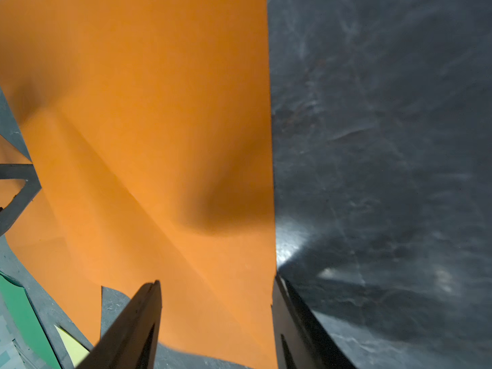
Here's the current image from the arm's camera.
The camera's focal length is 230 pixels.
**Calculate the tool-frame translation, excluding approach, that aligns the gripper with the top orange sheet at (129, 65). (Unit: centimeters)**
You'd move 3.7cm left and 8.3cm up.

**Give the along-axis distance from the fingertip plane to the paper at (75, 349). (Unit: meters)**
0.108m ahead.

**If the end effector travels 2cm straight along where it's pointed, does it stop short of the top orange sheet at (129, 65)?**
yes

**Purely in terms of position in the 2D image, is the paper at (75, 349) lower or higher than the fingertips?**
The paper at (75, 349) is lower in the 2D image.

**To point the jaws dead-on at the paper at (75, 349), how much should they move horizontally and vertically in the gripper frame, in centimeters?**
It's 18.5cm left and 24.4cm down.

